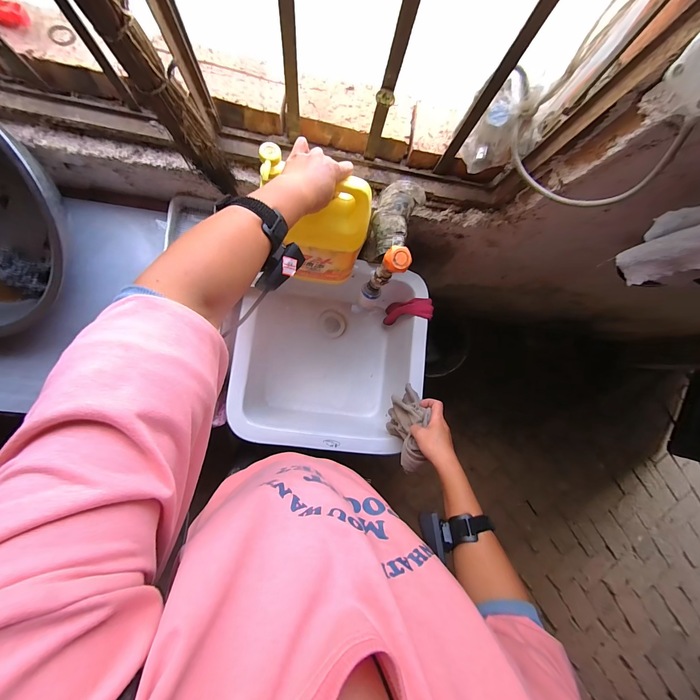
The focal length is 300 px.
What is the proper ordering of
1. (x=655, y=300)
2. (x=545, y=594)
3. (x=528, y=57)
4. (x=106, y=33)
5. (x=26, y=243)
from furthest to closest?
(x=545, y=594) → (x=655, y=300) → (x=26, y=243) → (x=528, y=57) → (x=106, y=33)

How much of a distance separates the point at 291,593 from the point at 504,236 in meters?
0.72

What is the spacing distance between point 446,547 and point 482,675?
272 mm

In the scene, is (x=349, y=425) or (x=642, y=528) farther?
(x=642, y=528)

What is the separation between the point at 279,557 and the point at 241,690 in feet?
0.23

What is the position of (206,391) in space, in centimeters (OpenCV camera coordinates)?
(-10.7, 3.1, 22.4)

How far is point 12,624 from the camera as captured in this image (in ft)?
0.36

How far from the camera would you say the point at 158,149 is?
558mm

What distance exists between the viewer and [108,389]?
171mm

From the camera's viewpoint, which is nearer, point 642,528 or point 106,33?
point 106,33

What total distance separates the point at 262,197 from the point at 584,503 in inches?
78.70

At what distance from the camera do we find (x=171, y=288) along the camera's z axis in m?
0.23

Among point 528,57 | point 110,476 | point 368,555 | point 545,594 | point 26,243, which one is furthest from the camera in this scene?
point 545,594

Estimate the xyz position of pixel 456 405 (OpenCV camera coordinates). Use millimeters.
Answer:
(543, 283, 1527)

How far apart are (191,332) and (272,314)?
627 mm

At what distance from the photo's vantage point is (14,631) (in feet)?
0.36

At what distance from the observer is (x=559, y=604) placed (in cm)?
145.3

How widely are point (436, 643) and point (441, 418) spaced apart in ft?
1.24

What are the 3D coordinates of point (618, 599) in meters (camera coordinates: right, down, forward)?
(1.353, 1.258, 1.504)

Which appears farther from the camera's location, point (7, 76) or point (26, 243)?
point (26, 243)

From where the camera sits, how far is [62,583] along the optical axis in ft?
0.40

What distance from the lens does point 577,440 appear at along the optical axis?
4.996ft

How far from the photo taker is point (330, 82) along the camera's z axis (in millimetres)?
547
